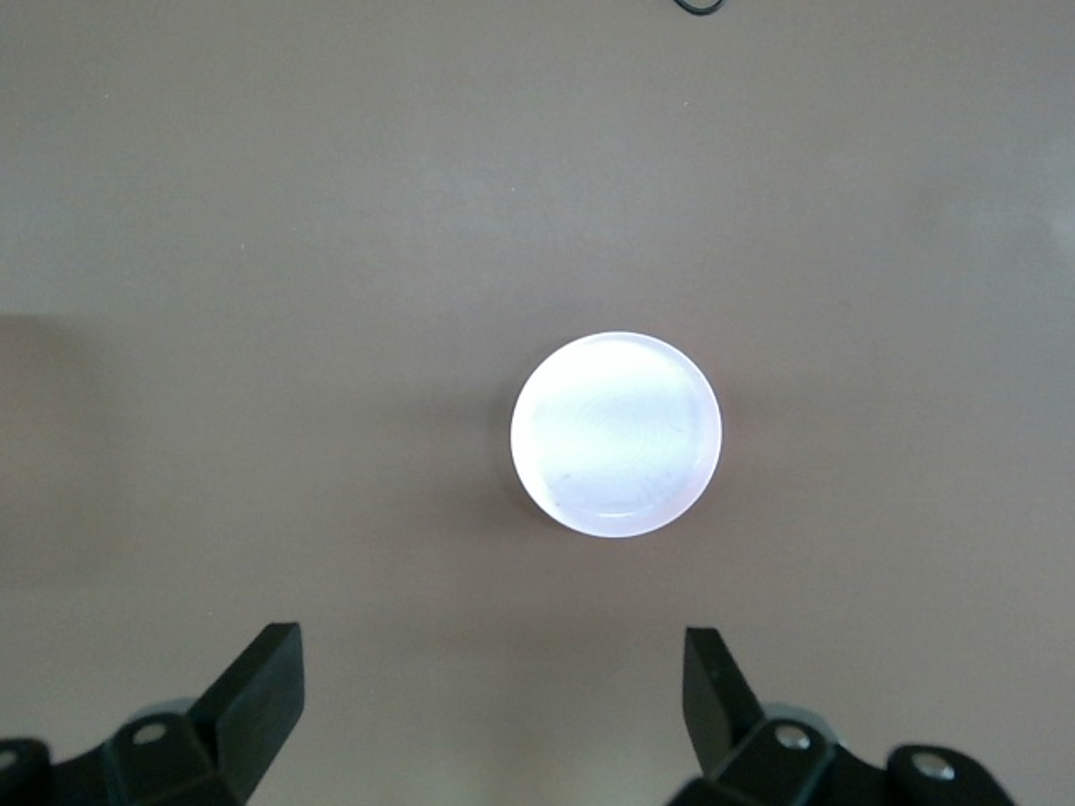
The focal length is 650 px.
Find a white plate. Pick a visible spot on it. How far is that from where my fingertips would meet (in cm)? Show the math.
Where the fingertips would meet: pixel (498, 642), depth ≈ 16.4 cm
White plate: pixel (617, 432), depth ≈ 58.7 cm
Forward = object depth - fingertip depth = 58.7 - 16.4 = 42.3 cm
Right of the fingertips ≈ 7.9 cm
Down from the fingertips ≈ -3.6 cm
Distance = sqrt(forward^2 + right^2 + down^2) = sqrt(42.3^2 + 7.9^2 + (-3.6)^2) = 43.2 cm
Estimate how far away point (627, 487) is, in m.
0.59
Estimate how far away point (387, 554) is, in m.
0.61
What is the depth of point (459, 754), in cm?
64.8
